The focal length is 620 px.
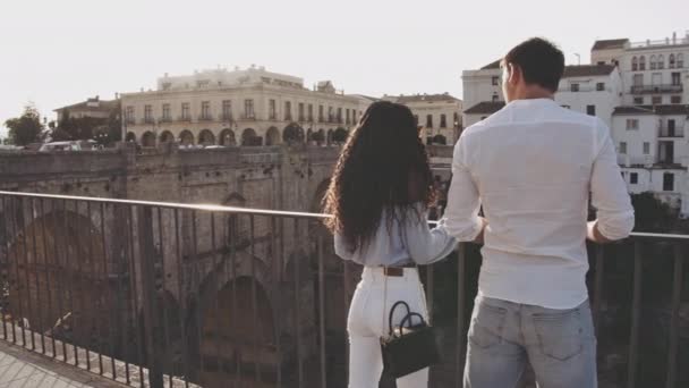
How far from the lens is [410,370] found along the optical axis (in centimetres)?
246

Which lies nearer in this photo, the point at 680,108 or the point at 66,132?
the point at 680,108

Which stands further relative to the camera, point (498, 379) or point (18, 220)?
point (18, 220)

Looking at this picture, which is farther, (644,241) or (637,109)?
(637,109)

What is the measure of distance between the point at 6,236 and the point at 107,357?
1.58 meters

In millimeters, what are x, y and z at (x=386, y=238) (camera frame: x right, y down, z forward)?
(171, 181, 2508)

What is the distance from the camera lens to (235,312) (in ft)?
14.2

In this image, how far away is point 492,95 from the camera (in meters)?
51.2

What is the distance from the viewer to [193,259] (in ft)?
14.1

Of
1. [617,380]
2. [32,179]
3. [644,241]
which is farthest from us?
[617,380]

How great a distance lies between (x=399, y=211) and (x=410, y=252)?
17cm

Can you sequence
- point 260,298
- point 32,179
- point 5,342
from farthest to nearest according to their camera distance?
point 260,298 → point 32,179 → point 5,342

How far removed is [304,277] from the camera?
20391 millimetres

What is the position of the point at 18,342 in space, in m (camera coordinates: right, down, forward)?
(-2.77, 1.26, 5.29)

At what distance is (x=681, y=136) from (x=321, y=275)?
43744 mm

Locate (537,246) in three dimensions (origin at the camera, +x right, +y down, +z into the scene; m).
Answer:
(0.66, 0.18, 2.12)

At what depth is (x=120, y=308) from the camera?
4.55 meters

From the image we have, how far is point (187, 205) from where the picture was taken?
3.90 meters

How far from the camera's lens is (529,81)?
86.3 inches

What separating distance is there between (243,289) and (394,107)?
67.2 ft

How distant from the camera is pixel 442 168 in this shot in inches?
1638

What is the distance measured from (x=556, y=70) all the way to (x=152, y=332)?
126 inches

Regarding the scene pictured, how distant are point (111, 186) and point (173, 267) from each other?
3.77m
